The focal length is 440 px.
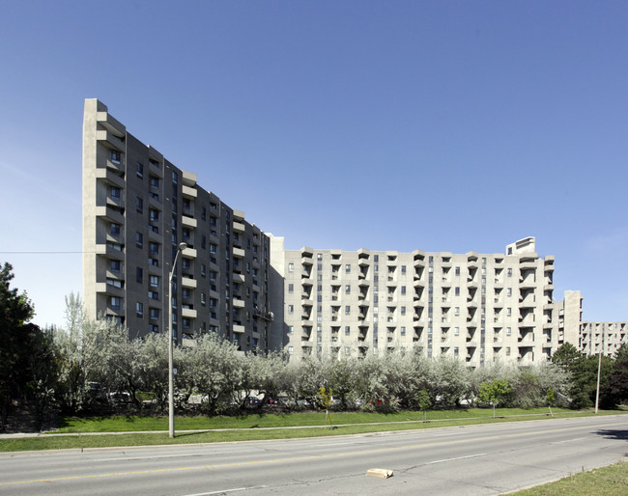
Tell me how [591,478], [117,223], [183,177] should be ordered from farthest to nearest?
[183,177], [117,223], [591,478]

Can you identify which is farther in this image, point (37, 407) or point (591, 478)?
point (37, 407)

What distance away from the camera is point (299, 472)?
14.5 meters

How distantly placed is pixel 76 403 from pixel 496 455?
81.5 feet

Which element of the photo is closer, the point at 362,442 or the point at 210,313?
the point at 362,442

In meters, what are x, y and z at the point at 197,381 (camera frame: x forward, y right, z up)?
(33.53, -8.77, -10.09)

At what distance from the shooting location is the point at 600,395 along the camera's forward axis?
67812mm

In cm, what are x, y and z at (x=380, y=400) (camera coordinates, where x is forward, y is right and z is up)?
(4472, 665, -1539)

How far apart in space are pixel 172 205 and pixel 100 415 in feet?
110

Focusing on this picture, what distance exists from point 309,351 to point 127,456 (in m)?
33.0

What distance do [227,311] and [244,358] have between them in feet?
110

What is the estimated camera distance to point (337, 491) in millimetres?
11781

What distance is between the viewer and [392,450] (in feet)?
68.6

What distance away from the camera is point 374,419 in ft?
132

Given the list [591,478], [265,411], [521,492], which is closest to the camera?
[521,492]

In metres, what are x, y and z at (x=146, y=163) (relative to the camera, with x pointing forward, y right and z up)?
(52.97, -19.96, 10.06)

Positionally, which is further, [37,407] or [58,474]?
[37,407]

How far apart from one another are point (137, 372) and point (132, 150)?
93.1 feet

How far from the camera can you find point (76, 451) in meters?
19.2

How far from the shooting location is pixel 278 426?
33.2m

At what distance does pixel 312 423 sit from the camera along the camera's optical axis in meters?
35.9

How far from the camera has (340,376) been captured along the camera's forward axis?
140 feet

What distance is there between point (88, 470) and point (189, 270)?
4709cm
